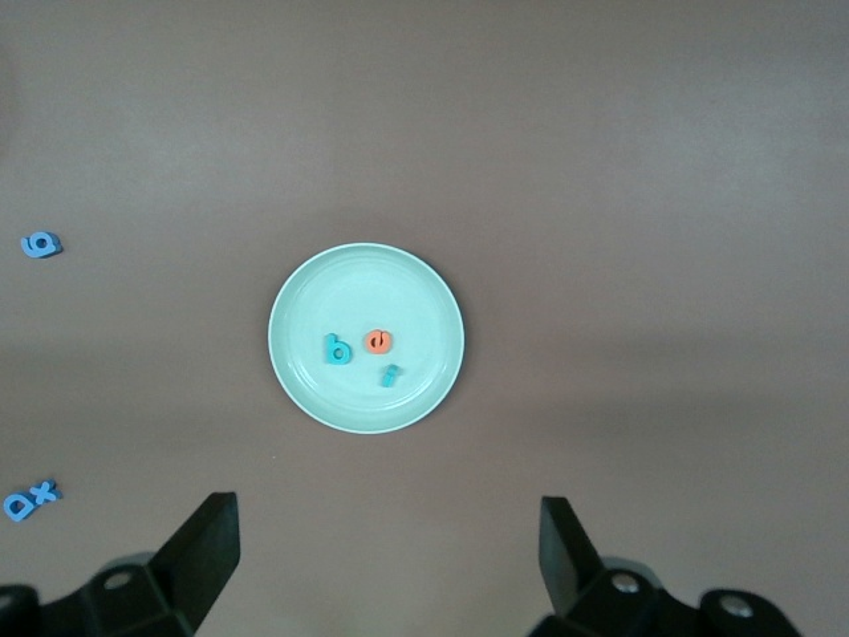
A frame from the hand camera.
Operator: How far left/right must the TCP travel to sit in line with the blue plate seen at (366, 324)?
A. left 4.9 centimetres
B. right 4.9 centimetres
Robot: A
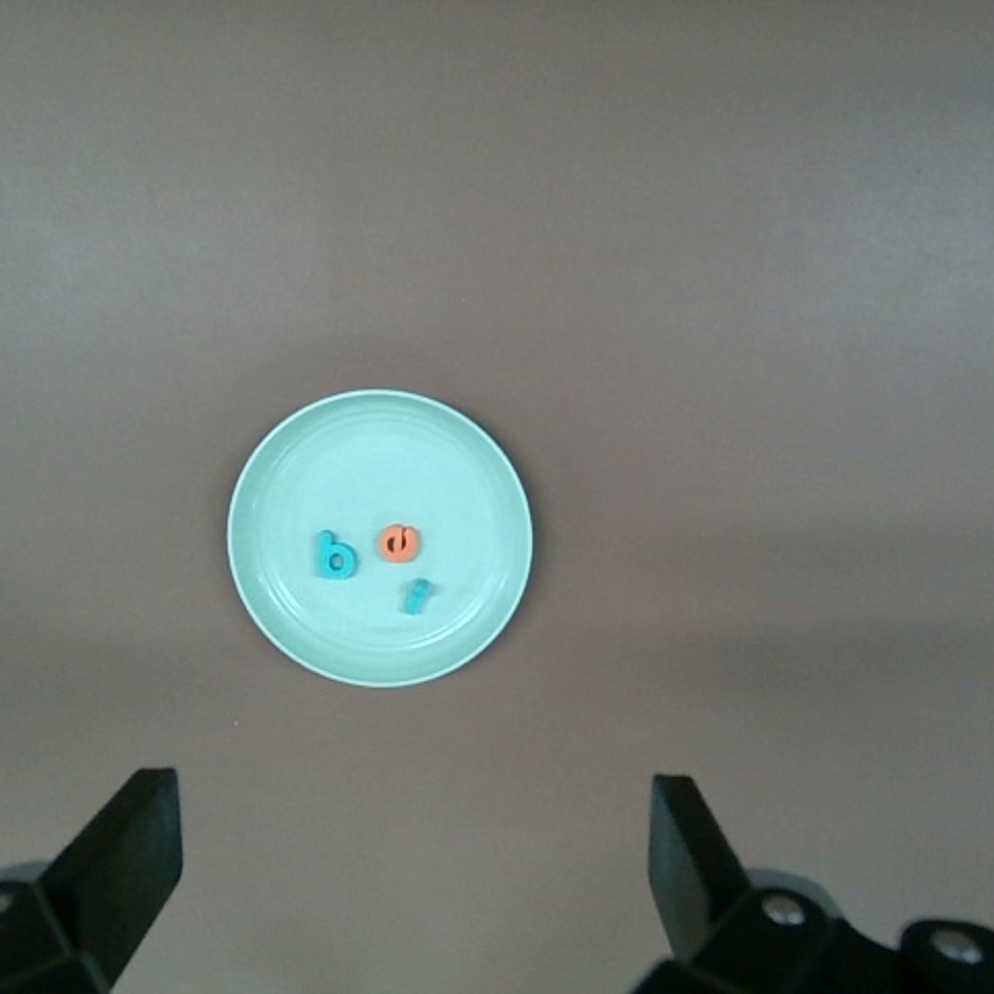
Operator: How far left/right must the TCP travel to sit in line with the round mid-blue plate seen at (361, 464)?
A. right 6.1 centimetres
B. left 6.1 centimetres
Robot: B
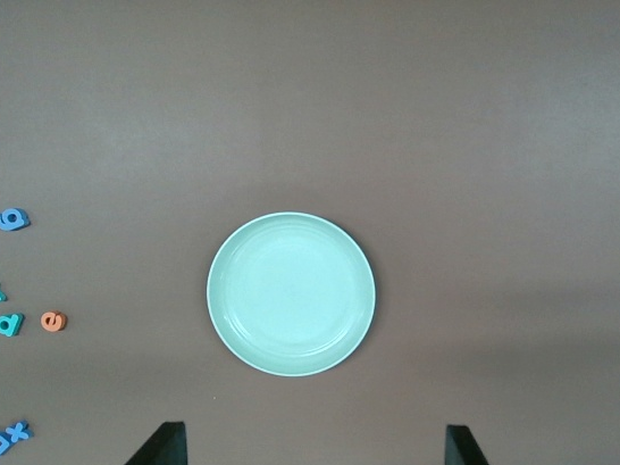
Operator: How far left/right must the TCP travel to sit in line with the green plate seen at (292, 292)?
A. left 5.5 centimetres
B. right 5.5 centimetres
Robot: A
